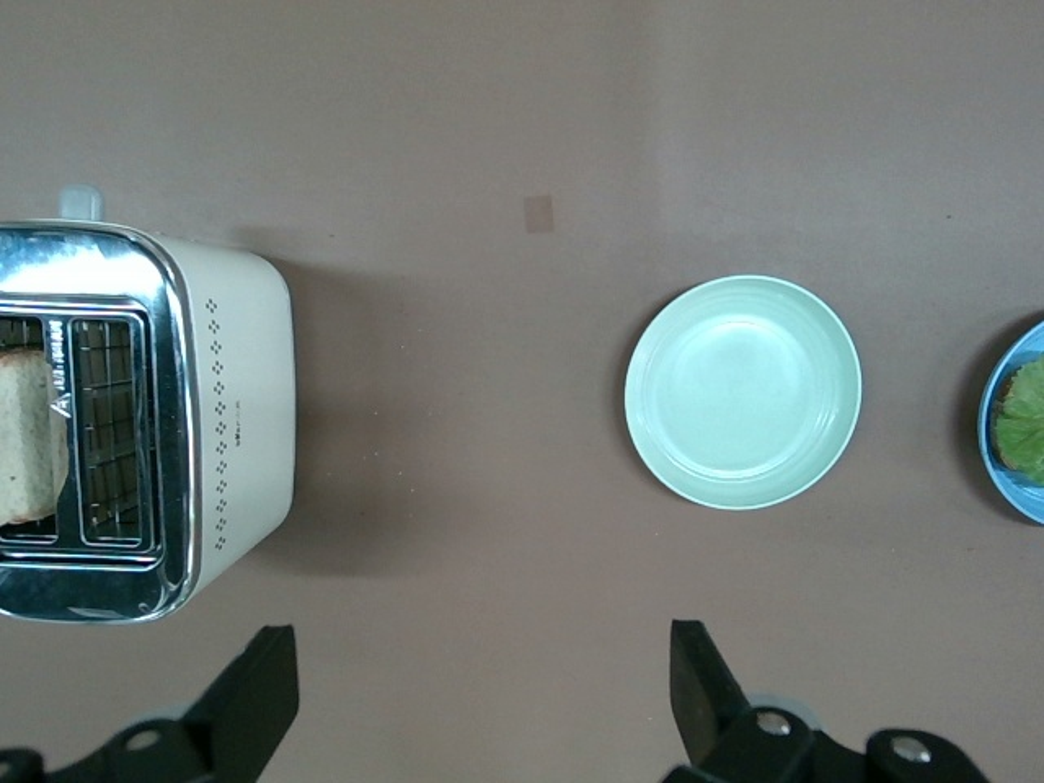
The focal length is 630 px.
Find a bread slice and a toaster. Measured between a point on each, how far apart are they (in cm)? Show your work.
Bread slice: pixel (35, 452), depth ≈ 38.1 cm
Toaster: pixel (165, 335), depth ≈ 36.8 cm
Gap in the image plane ≈ 11.2 cm
Depth gap = 38.1 - 36.8 = 1.3 cm
Distance = sqrt(gap in the image plane^2 + depth gap^2) = sqrt(11.2^2 + 1.3^2) = 11.3 cm
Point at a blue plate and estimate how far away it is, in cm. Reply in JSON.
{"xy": [1017, 488], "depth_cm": 53.6}
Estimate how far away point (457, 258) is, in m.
0.54
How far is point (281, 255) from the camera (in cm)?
54.1
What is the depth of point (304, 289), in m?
0.54
